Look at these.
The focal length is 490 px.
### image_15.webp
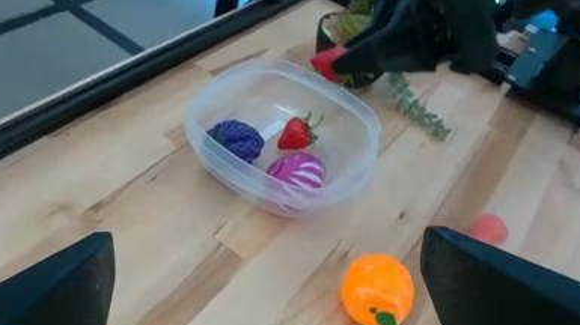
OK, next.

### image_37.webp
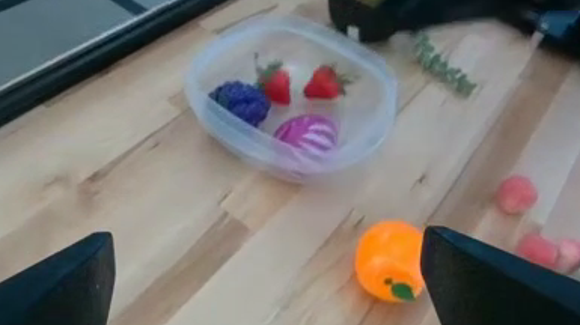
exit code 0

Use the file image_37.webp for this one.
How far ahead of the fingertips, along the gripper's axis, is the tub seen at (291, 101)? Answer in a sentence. The fingertips would come level with the tub seen at (291, 101) after a forward move of 37.1 centimeters.
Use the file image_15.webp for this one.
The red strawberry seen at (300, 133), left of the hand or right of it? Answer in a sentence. In the photo, the red strawberry seen at (300, 133) is found to the right of the gripper.
